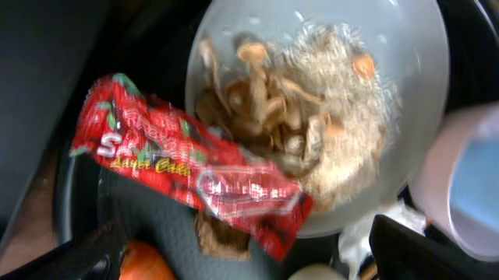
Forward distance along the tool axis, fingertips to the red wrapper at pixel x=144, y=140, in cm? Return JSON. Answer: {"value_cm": 2.1}
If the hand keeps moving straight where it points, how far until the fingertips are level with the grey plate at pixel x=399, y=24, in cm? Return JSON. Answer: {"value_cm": 12.4}
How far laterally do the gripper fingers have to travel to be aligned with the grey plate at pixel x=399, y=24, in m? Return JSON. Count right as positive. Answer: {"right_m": 0.106}
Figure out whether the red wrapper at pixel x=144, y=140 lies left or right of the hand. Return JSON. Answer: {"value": "left"}
